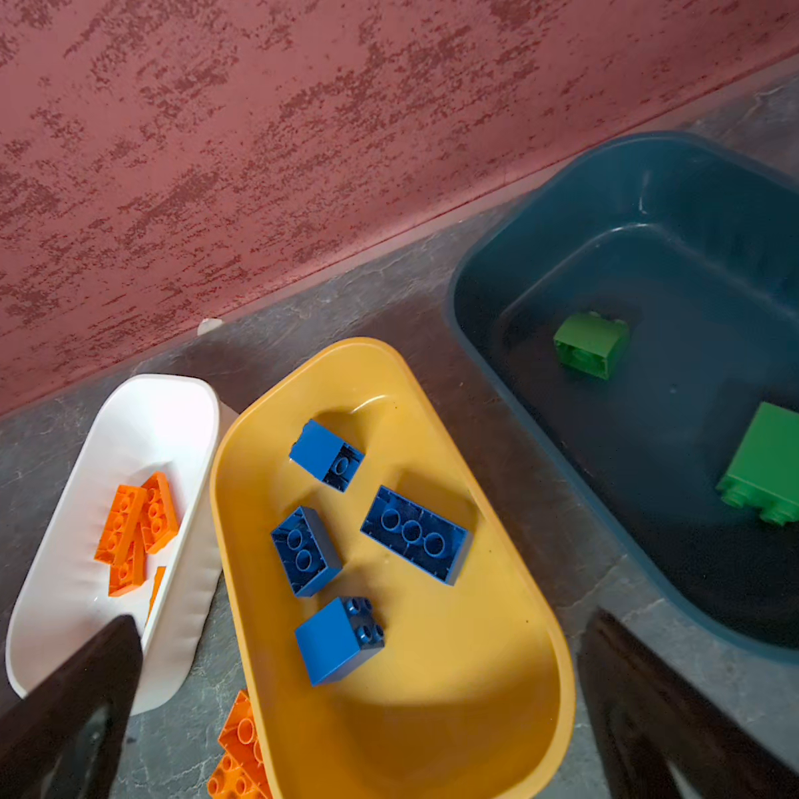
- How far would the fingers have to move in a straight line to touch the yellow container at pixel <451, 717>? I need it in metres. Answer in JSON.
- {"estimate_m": 0.208}
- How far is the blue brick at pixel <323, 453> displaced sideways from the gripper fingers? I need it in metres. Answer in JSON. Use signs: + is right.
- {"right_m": -0.018}
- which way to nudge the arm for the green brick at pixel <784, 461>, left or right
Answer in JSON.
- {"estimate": "right"}
